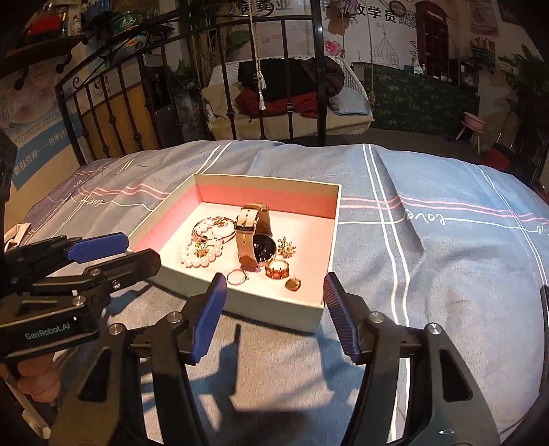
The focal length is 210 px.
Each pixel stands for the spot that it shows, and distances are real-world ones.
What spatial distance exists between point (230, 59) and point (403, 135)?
81.47 inches

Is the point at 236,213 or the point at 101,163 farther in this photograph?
the point at 101,163

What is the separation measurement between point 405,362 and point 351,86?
166.6cm

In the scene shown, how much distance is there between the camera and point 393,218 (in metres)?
0.237

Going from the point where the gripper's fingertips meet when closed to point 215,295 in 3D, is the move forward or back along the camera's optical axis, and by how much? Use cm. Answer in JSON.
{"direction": "back", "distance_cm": 3.6}

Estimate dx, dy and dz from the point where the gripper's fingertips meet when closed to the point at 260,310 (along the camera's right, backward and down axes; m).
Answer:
(-0.010, -0.014, 0.027)

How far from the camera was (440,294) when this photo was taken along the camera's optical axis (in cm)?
14.8

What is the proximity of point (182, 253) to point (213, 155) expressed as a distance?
23.9 centimetres

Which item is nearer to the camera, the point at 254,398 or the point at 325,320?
the point at 254,398

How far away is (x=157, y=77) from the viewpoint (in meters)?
0.962

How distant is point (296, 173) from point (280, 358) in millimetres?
270

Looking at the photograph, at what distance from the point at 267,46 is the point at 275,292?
2.493 meters

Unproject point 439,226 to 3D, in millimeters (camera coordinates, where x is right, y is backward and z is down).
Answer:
(202, -199, 5)

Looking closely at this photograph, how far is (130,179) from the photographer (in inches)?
14.82

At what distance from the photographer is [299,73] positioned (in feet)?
4.000

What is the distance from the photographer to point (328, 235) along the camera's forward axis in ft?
0.765

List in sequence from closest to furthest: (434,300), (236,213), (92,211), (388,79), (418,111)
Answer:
1. (434,300)
2. (236,213)
3. (92,211)
4. (388,79)
5. (418,111)

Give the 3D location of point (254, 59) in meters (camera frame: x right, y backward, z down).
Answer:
(-0.067, -0.577, -0.569)

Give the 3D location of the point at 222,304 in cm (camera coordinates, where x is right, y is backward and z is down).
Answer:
(-2.6, -10.0, 4.2)

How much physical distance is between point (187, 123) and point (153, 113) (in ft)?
4.278

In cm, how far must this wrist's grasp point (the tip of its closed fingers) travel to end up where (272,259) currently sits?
8.3

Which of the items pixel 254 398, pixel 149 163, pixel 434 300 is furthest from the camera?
pixel 149 163

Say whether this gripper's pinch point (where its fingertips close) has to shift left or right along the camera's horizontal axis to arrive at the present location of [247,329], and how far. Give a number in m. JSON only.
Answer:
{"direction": "left", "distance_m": 0.022}

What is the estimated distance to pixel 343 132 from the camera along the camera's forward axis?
1.220m

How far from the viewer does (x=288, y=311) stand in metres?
0.133

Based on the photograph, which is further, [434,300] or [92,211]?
[92,211]

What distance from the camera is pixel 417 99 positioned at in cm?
164.0
